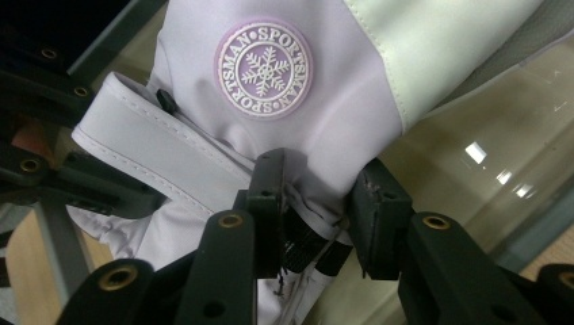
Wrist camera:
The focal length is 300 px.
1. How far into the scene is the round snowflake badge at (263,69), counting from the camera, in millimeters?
86 millimeters or so.
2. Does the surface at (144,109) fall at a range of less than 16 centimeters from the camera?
Yep
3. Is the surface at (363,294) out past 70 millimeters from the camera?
Yep
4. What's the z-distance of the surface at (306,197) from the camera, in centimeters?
Around 9 centimeters.
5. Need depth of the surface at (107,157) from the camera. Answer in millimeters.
Roughly 108 millimeters.
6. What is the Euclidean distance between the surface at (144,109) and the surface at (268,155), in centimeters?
roughly 4 centimeters
